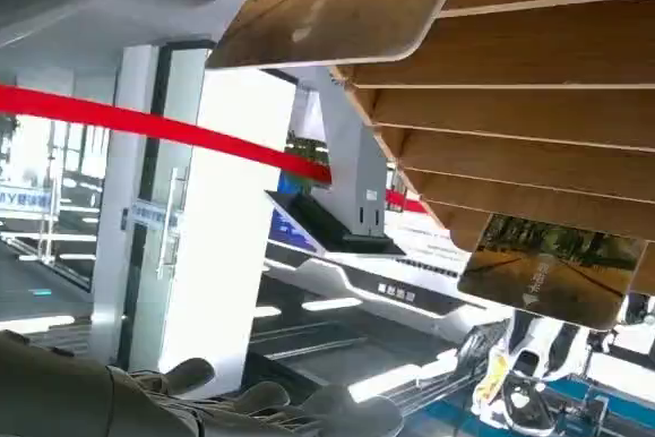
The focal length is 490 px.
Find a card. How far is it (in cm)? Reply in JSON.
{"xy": [549, 268], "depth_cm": 18.0}
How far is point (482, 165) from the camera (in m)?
0.177
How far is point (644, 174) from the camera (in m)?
0.147
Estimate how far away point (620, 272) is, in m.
0.167
